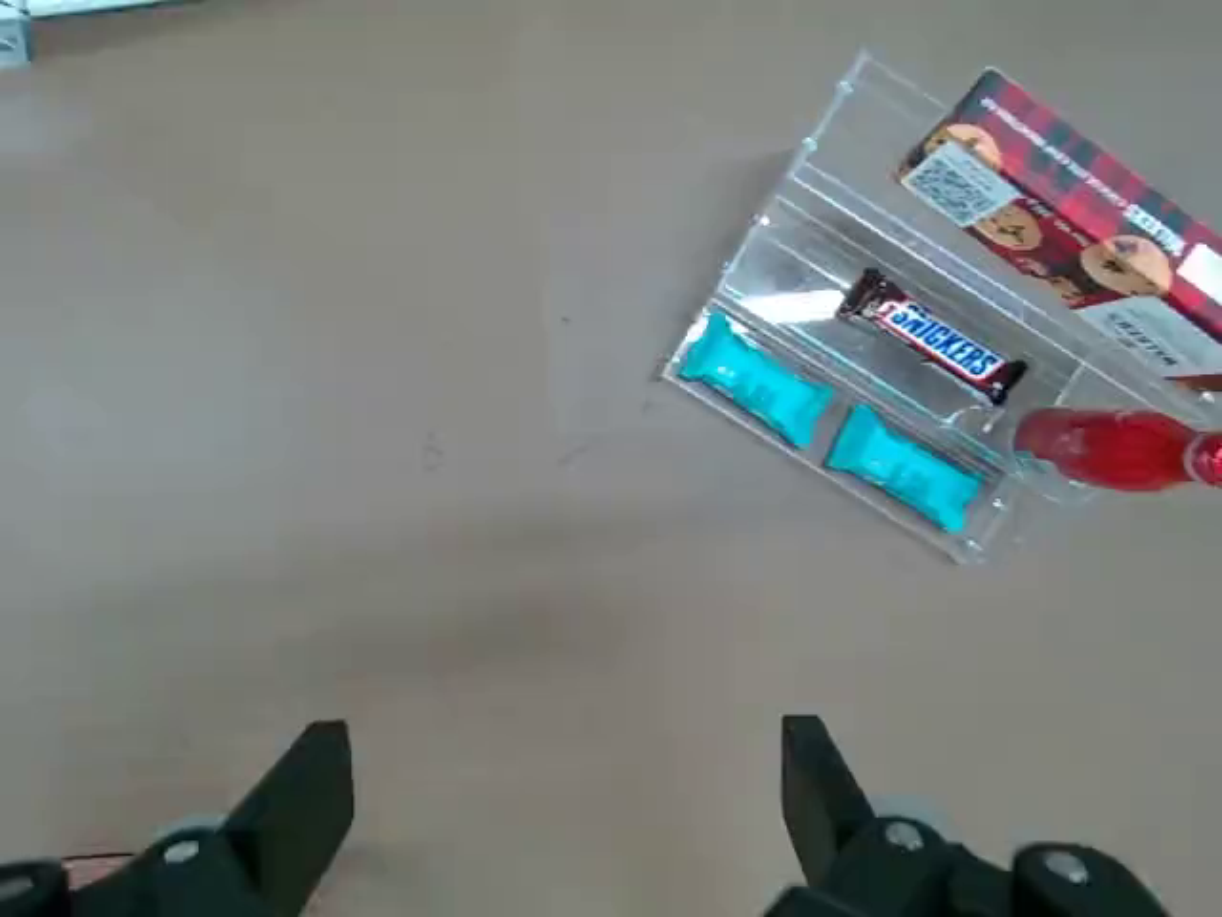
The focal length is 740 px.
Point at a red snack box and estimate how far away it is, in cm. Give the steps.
Pixel: (1003, 163)
Endpoints: (1052, 288), (1135, 176)
Apparent size = √((1135 - 1052)² + (288 - 176)²) = 139 px
True size ≈ 7.7 cm
Distance from the camera = focal length × true size / apparent size = 740 × 7.7 / 139 = 41.0 cm
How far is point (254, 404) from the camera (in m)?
0.647
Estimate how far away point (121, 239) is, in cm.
63.9
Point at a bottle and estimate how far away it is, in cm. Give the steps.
Pixel: (1121, 449)
Endpoints: (1117, 490), (1120, 411)
Apparent size = √((1120 - 1117)² + (490 - 411)²) = 79 px
True size ≈ 4.8 cm
Distance from the camera = focal length × true size / apparent size = 740 × 4.8 / 79 = 45.0 cm
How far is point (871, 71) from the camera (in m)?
0.570
